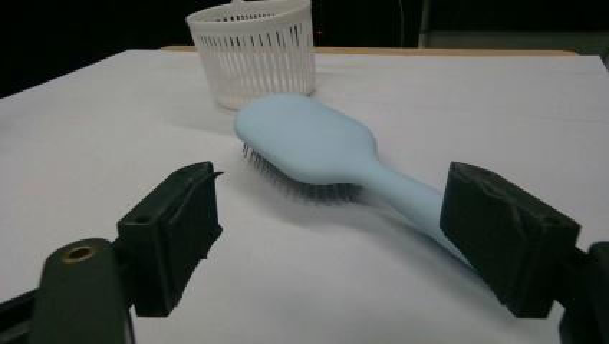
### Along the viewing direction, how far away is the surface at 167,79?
About 18.4 inches

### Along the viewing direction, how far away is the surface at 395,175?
About 6.9 inches

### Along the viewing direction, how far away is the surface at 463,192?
About 3.4 inches

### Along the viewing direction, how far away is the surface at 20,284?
About 7.3 inches

